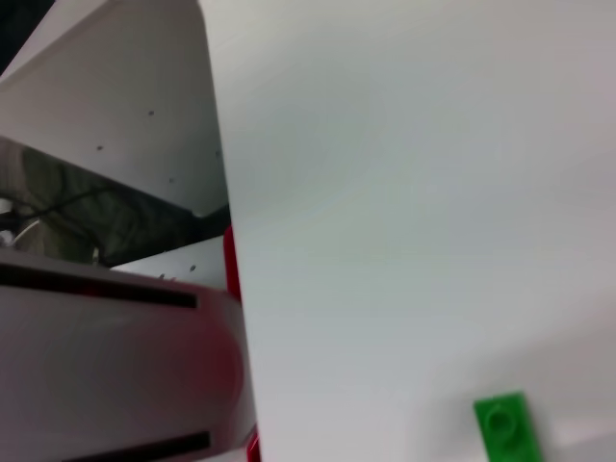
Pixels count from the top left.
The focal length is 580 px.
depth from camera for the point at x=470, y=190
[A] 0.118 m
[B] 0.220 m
[B] 0.220 m
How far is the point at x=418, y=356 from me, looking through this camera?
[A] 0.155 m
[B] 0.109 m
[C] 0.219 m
[C] 0.219 m
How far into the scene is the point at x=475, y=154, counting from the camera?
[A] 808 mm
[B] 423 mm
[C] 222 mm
[C] 222 mm
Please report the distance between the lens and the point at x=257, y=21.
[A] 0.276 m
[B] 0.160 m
[A] 0.276 m
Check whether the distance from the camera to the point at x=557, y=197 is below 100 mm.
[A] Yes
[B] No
[B] No
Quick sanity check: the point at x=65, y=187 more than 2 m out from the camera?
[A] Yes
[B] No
[B] No
